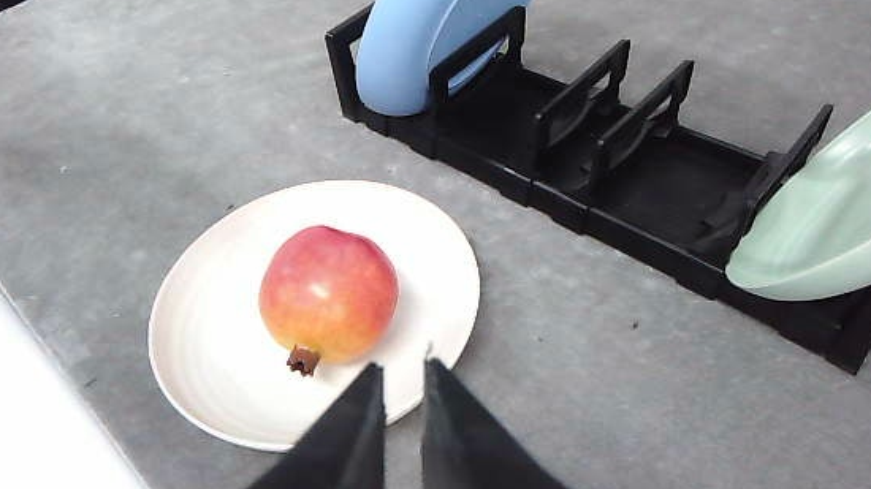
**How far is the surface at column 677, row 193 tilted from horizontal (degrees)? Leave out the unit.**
0

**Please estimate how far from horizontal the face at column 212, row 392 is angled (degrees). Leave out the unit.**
19

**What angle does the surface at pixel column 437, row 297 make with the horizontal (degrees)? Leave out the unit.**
19

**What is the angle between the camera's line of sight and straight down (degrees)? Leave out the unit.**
42

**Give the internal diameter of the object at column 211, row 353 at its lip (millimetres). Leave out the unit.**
186

